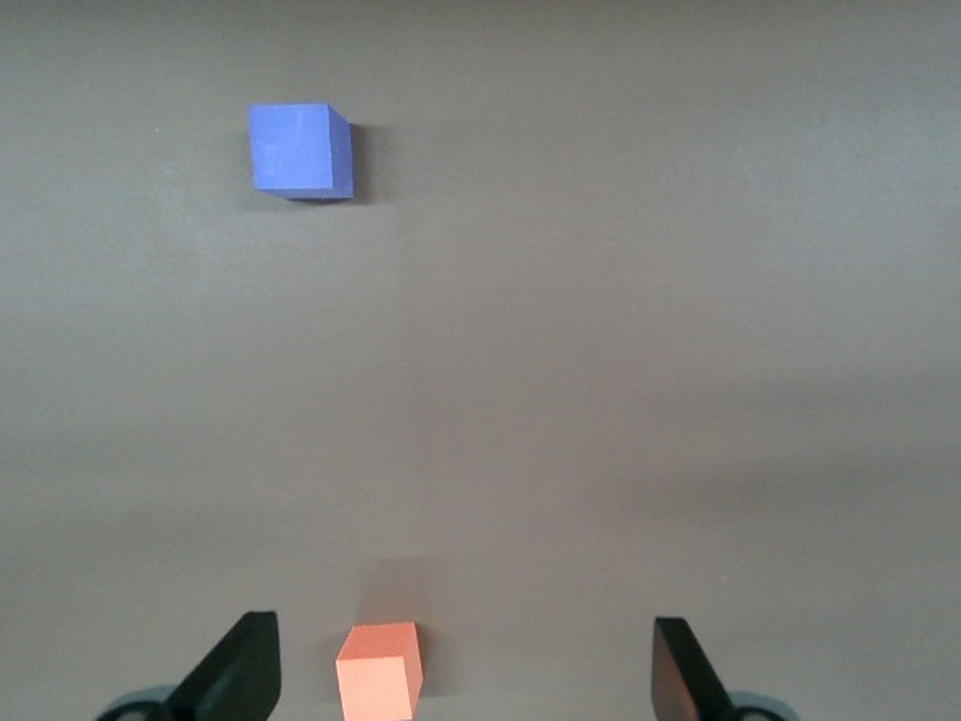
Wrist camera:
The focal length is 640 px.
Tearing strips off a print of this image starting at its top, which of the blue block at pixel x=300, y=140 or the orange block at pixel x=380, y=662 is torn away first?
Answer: the blue block
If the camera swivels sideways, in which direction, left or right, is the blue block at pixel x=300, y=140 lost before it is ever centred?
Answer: right
